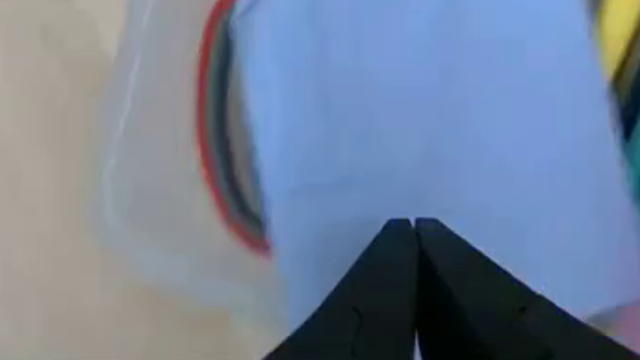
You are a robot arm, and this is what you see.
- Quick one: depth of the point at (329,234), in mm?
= 115
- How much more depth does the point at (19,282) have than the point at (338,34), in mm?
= 94
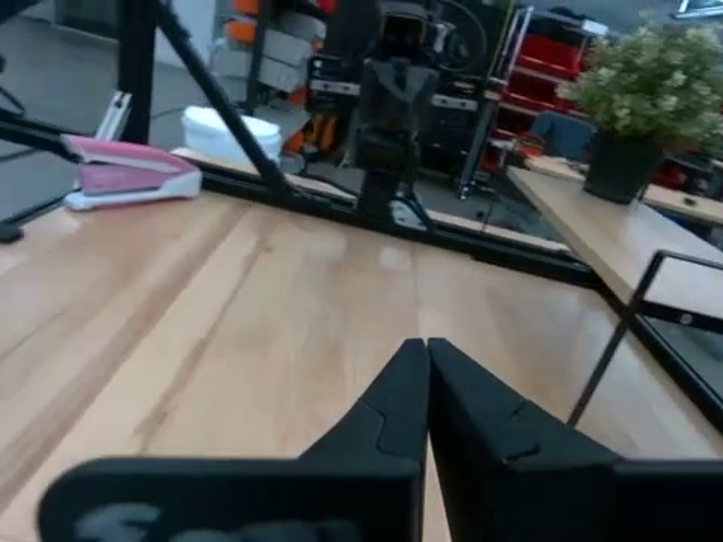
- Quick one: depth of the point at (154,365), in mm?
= 364
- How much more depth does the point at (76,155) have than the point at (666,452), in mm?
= 128
